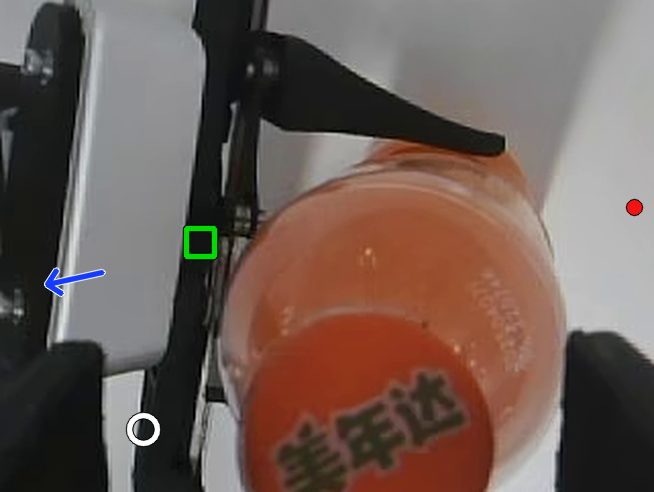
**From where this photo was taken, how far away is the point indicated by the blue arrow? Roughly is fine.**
Around 0.19 meters

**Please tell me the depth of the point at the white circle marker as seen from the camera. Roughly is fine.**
Around 0.29 meters

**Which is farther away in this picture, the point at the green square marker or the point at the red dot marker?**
The point at the red dot marker

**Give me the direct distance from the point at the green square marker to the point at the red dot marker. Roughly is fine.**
Around 0.16 meters

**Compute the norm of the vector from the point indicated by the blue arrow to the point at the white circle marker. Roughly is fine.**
Around 0.11 meters

